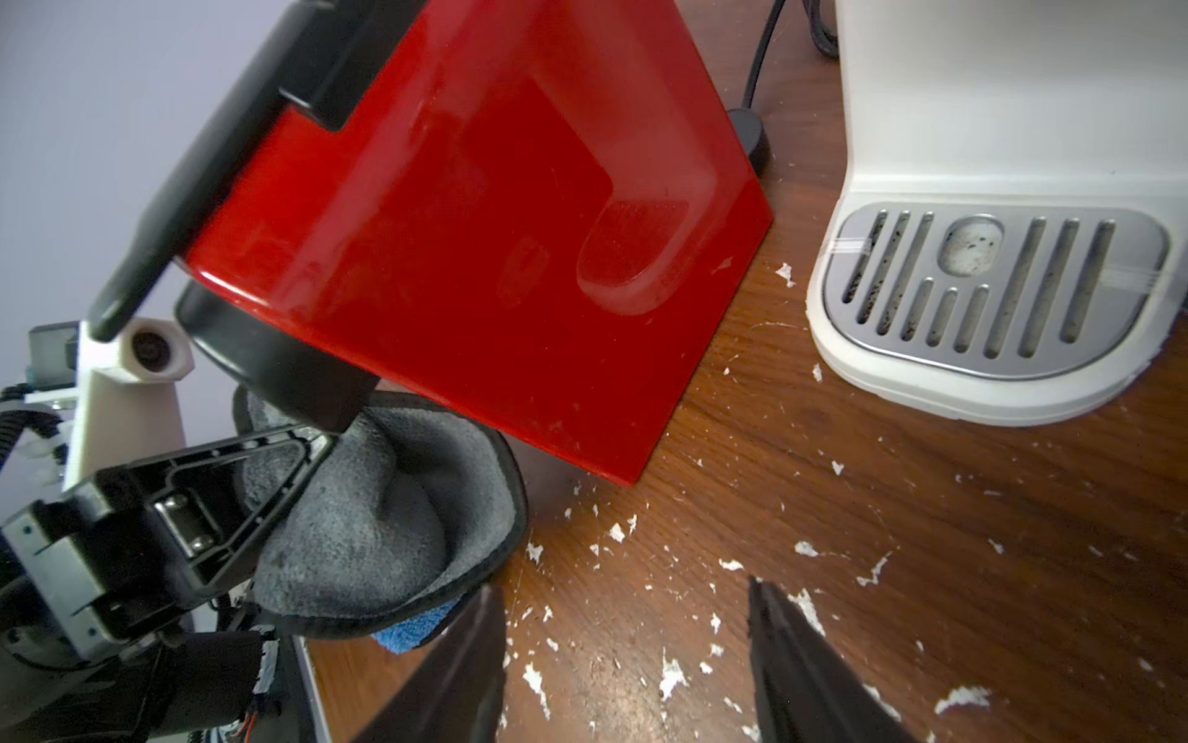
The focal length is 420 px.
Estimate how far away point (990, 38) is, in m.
0.138
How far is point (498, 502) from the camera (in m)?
0.231
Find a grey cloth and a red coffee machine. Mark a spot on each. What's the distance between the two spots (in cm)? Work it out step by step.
Grey cloth: pixel (402, 514), depth ≈ 21.1 cm
Red coffee machine: pixel (460, 205), depth ≈ 13.9 cm
Offset across the image ≈ 13.1 cm
Depth offset = 21.1 − 13.9 = 7.2 cm
Straight-line distance = √(offset across the image² + depth offset²) = √(13.1² + 7.2²) = 14.9 cm
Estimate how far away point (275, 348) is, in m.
0.126
